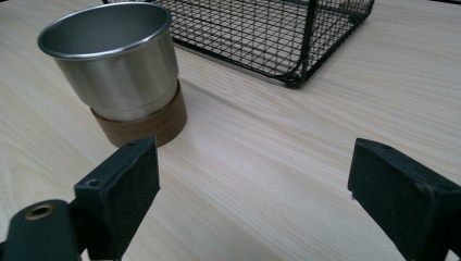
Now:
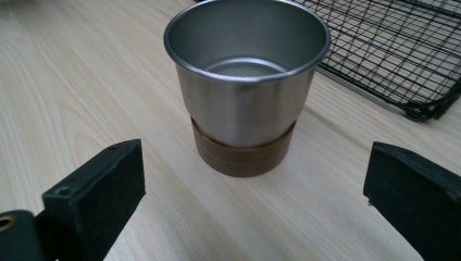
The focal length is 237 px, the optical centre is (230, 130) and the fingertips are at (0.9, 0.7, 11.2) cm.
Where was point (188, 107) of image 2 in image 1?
[81, 96]
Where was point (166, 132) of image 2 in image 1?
[79, 126]
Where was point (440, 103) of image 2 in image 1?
[298, 69]
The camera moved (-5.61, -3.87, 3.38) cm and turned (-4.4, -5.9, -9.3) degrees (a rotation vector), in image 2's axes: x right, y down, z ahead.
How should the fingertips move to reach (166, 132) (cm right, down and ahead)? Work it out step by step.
Match in image 1: (79, 126)
Lens distortion: small
With the camera's turn undone = (79, 126) rotated by (4.4, 5.9, 9.3) degrees = (114, 87)
Parallax in x = 114 - 166 = -52 px
Pixels from centre = 114 - 230 = -116 px
Depth = (focal length * move right - pixels from centre * move ahead) / parallax = (237 * (-5.61) - (-116) * 3.38) / (-52) = (-1329.57 - (-392.08)) / (-52) = -937.49 / (-52) = 18.0 cm
Right of the camera = (x - centre x) * depth / focal length = (166 - 230) * 18.0 / 237 = -4.9 cm
Down from the camera = (y - centre y) * depth / focal length = (132 - 130) * 18.0 / 237 = 0.2 cm
Offset = (right, down, depth) - fingertips = (-4.9, 0.2, 18.0) - (0.9, 0.7, 11.2) = (-5.8, -0.5, 6.8) cm
Would the fingertips close on that exact spot? no
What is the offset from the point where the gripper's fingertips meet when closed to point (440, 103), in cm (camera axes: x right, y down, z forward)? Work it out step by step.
Match in image 1: (298, 69)
Lens distortion: small
With the camera's turn undone = (298, 69) rotated by (4.4, 5.9, 9.3) degrees = (338, 61)
Parallax in x = 338 - 440 = -102 px
Pixels from centre = 338 - 230 = 108 px
Depth = (focal length * move right - pixels from centre * move ahead) / parallax = (237 * (-5.61) - 108 * 3.38) / (-102) = (-1329.57 - 365.04) / (-102) = -1694.61 / (-102) = 16.6 cm
Right of the camera: about 14.9 cm
Down from the camera: about -1.9 cm
Offset = (right, down, depth) - fingertips = (14.9, -1.9, 16.6) - (0.9, 0.7, 11.2) = (14.0, -2.6, 5.4) cm
Would the fingertips close on that exact spot? no
